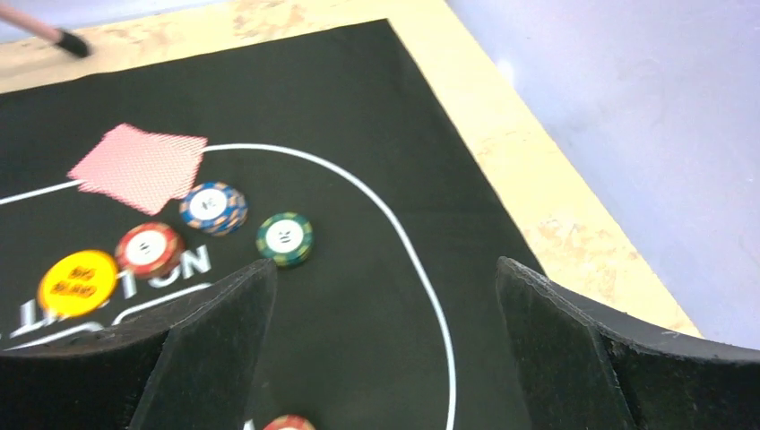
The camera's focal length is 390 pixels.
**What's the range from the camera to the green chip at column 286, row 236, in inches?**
11.4 inches.

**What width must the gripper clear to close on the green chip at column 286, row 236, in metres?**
Best guess: 0.041 metres.

